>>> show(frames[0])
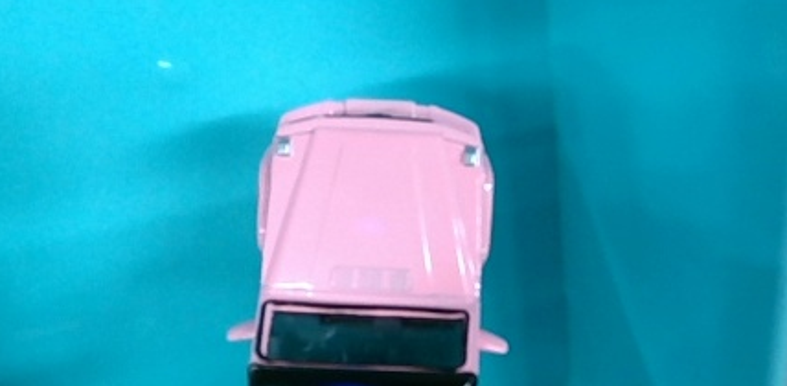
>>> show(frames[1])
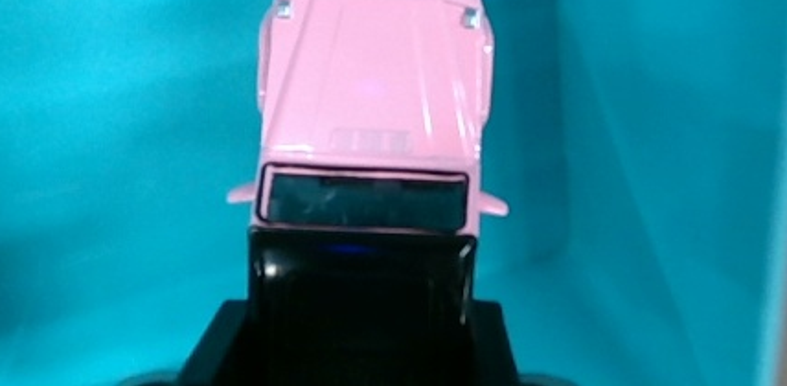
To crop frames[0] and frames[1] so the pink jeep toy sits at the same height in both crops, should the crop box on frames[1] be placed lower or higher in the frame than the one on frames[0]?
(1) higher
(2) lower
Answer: (1) higher
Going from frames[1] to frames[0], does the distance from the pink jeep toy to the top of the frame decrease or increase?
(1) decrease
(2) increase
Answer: (2) increase
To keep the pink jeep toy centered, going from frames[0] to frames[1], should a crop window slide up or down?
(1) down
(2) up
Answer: (2) up
